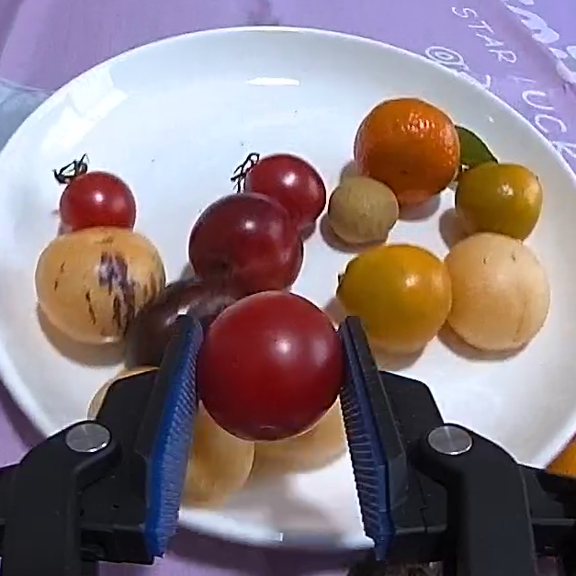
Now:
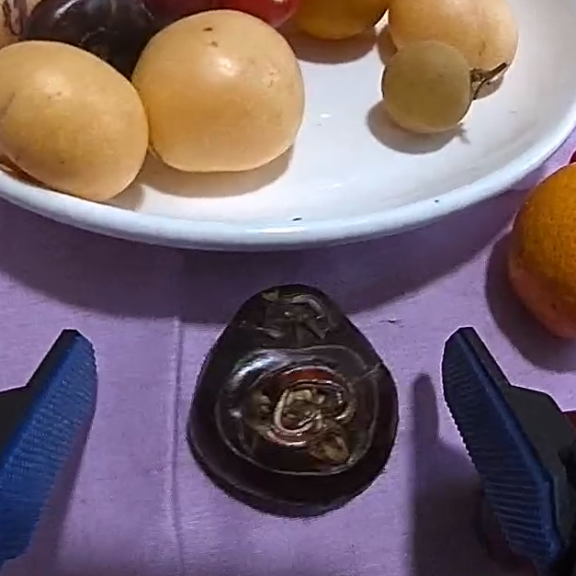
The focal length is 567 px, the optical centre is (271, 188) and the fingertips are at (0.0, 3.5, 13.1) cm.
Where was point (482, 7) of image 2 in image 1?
[523, 284]
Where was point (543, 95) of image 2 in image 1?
[571, 350]
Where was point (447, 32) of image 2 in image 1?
[494, 309]
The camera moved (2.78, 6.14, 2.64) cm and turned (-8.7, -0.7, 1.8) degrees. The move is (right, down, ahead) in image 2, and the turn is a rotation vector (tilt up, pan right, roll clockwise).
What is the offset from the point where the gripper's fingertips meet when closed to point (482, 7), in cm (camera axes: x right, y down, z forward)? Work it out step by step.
In image 1: (523, 284)
Lens distortion: too large to triangulate
Depth ≈ 16.5 cm
Right of the camera ≈ 6.7 cm
Down from the camera ≈ -5.8 cm
From the fingertips = (right, down, depth) − fingertips = (6.7, -5.8, 16.5) − (0.0, 3.5, 13.1) = (6.7, -9.3, 3.4) cm
Between the fingers? no
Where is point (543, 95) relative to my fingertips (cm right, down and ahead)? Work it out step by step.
In image 1: (571, 350)
Lens distortion: too large to triangulate
Depth ≈ 16.4 cm
Right of the camera ≈ 8.6 cm
Down from the camera ≈ -3.0 cm
From the fingertips = (right, down, depth) − fingertips = (8.6, -3.0, 16.4) − (0.0, 3.5, 13.1) = (8.6, -6.5, 3.3) cm
Between the fingers? no
